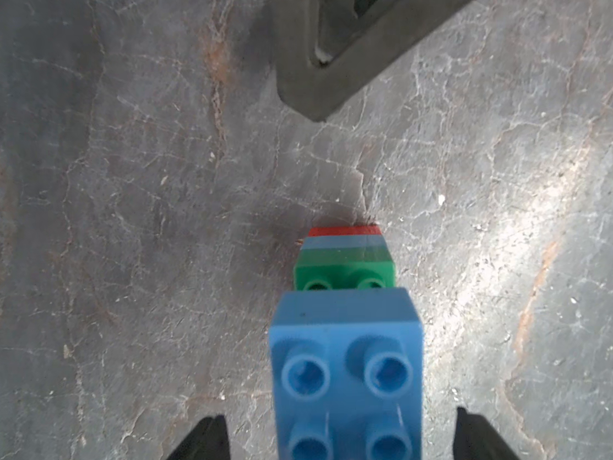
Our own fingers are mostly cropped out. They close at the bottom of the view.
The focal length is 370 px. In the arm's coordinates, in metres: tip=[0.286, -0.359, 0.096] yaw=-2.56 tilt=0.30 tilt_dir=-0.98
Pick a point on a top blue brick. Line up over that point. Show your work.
Top blue brick: at (347, 427)
Where the gripper would land: (334, 442)
Gap right in the image ≈ 0.002 m
Gap up in the image ≈ 0.016 m
Image right, in the arm's axes = (cos(yaw), sin(yaw)) = (cos(-2.56), sin(-2.56)) = (-0.836, -0.549)
Image up, in the arm's axes = (-sin(yaw), cos(yaw)) = (0.549, -0.836)
Move = gap right × image right + gap up × image up = 0.002 × (-0.836, -0.549) + 0.016 × (0.549, -0.836) = (0.007, -0.014) m
Target = tip + move = (0.286, -0.359) + (0.007, -0.014) = (0.293, -0.373) m
Length of the move = √(0.007² + (-0.014)²) = 0.016 m
Lined up already (within 0.02 m)? 0.016 < 0.02, so yes
